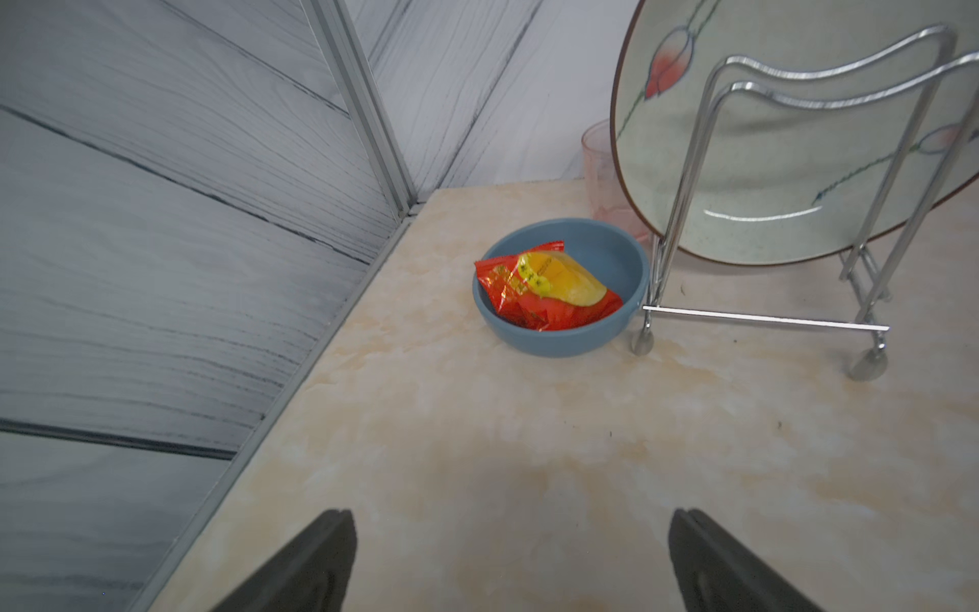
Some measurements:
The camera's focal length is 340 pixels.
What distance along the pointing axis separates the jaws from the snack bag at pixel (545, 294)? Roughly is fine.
14 cm.
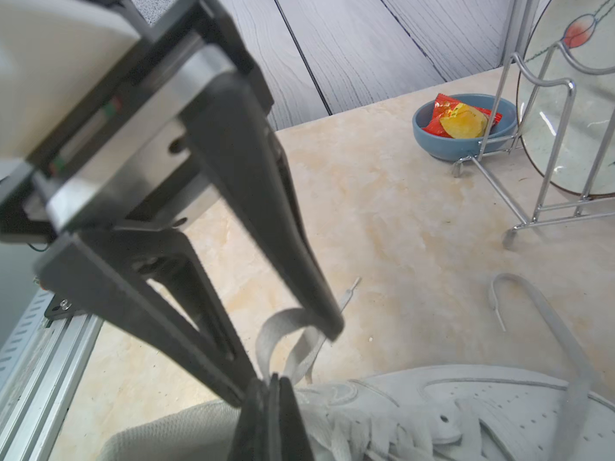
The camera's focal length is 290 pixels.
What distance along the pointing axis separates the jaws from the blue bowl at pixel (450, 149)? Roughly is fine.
29 cm.
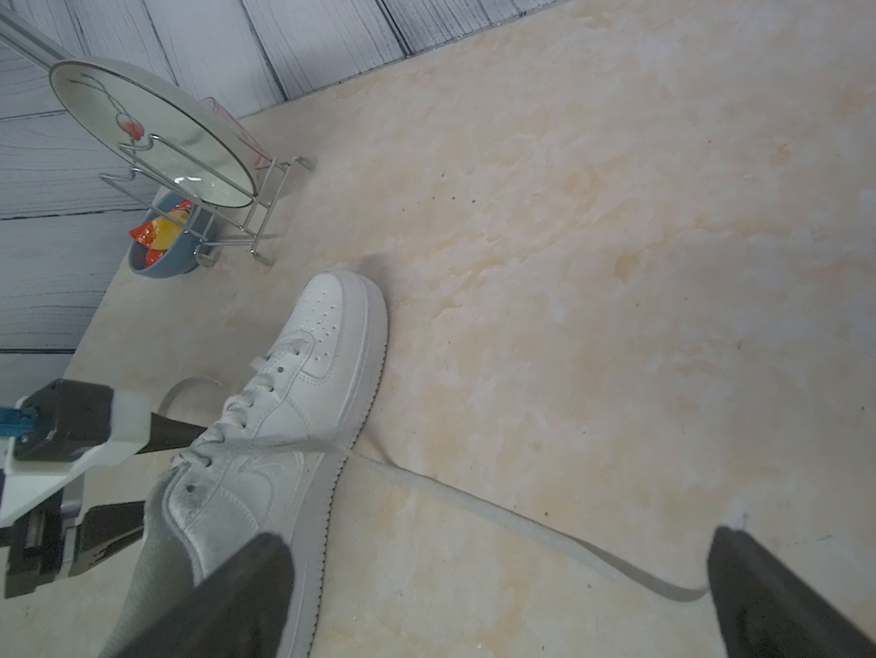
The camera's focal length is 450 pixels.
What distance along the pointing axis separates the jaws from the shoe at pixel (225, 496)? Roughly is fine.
11 cm.
